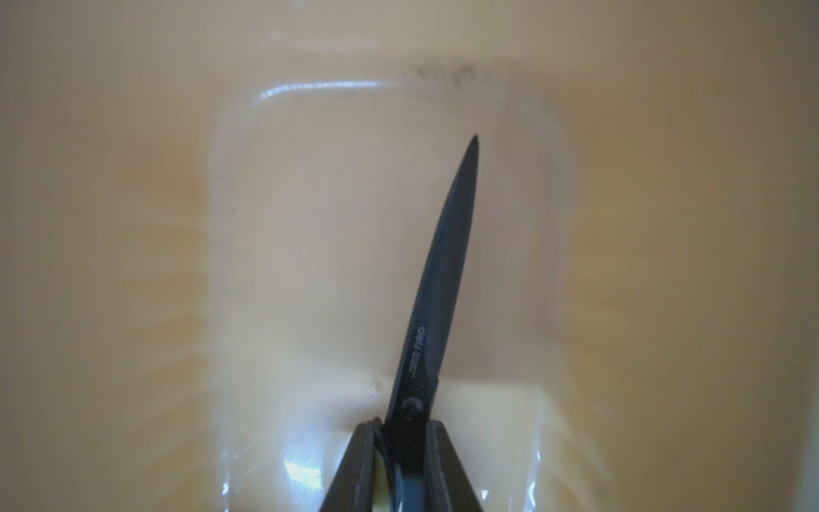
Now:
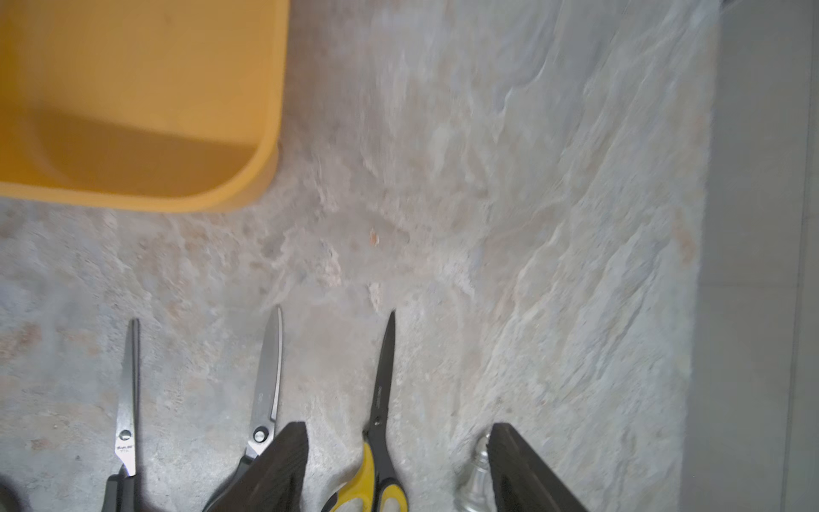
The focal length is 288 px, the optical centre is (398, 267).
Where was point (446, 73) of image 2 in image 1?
out of view
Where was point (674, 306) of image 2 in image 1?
out of view
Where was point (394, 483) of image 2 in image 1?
out of view
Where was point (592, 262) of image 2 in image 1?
out of view
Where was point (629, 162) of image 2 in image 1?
out of view
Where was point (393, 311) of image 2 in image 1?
out of view
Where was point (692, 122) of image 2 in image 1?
out of view
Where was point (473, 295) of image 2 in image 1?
out of view
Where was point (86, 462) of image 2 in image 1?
out of view
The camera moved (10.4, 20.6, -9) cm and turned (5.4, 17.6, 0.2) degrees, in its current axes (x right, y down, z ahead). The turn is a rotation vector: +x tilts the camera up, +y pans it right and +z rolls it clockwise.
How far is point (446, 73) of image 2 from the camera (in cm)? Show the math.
Match in image 1: out of view, so can't triangulate
Depth ≈ 23.6 cm
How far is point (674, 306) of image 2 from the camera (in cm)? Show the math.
Match in image 1: out of view, so can't triangulate
Depth ≈ 28.5 cm
